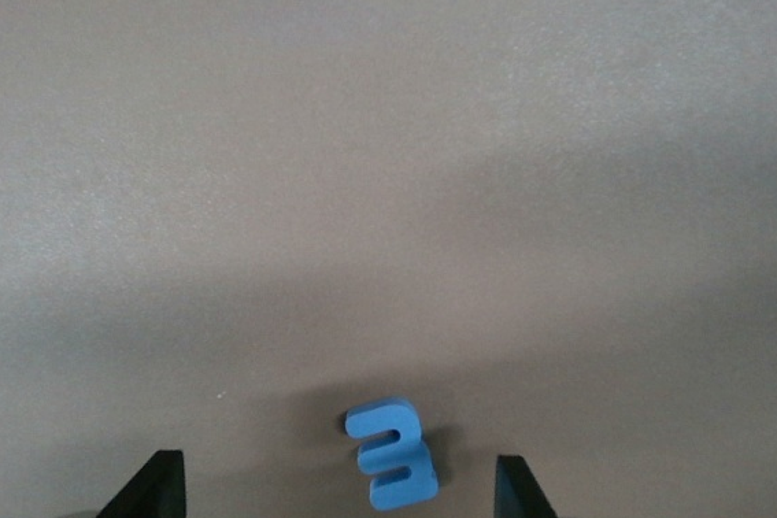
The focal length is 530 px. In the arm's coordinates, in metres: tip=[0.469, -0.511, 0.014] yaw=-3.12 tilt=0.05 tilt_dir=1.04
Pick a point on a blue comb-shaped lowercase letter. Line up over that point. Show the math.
Blue comb-shaped lowercase letter: pixel (396, 455)
Going straight down, the gripper lands at: (346, 448)
Error right in the picture ≈ 0.018 m
Error up in the picture ≈ 0.001 m
Picture right, in the arm's axes = (cos(yaw), sin(yaw)) = (cos(-3.12), sin(-3.12)) = (-1.000, -0.022)
Picture up, in the arm's axes = (-sin(yaw), cos(yaw)) = (0.022, -1.000)
Move = error right × picture right + error up × picture up = 0.018 × (-1.000, -0.022) + 0.001 × (0.022, -1.000) = (-0.018, -0.001) m
Target = tip + move = (0.469, -0.511) + (-0.018, -0.001) = (0.451, -0.512) m
Distance to move = √((-0.018)² + (-0.001)²) = 0.018 m
Lined up before the move (within 0.02 m)? 0.018 < 0.02, so yes
